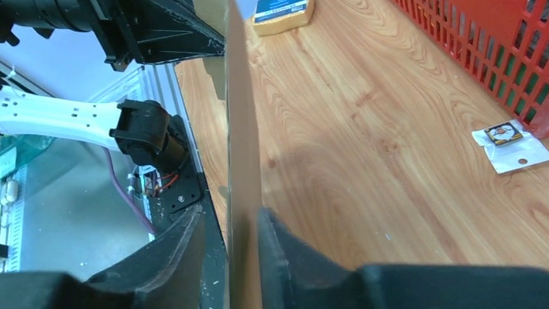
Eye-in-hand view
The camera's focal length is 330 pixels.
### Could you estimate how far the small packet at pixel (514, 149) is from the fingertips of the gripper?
409 mm, roughly.

